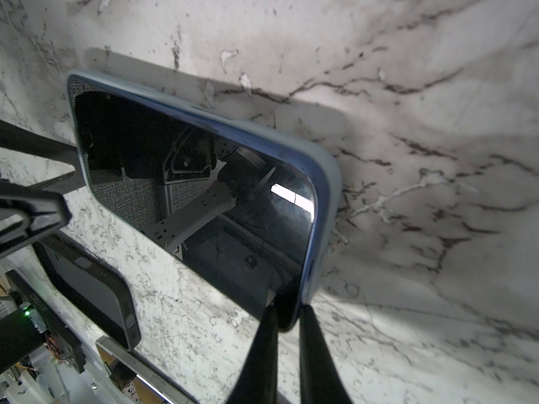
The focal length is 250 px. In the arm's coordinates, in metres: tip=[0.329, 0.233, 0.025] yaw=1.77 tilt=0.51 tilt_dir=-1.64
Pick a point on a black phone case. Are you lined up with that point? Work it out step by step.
Black phone case: at (57, 245)
Where the gripper would land: (286, 319)
Gap right in the picture ≈ -0.249 m
Gap up in the picture ≈ -0.054 m (measured in the arm's xy plane; from this camera angle, the point appears above the landing spot)
Picture right, in the arm's axes = (cos(yaw), sin(yaw)) = (cos(1.77), sin(1.77)) = (-0.198, 0.980)
Picture up, in the arm's axes = (-sin(yaw), cos(yaw)) = (-0.980, -0.198)
Move = gap right × picture right + gap up × picture up = -0.249 × (-0.198, 0.980) + (-0.054) × (-0.980, -0.198) = (0.102, -0.233) m
Target = tip + move = (0.329, 0.233) + (0.102, -0.233) = (0.431, 0.000) m
Distance to move = √(0.102² + (-0.233)²) = 0.254 m
Lined up (within 0.02 m)? 0.254 ≥ 0.02, so no
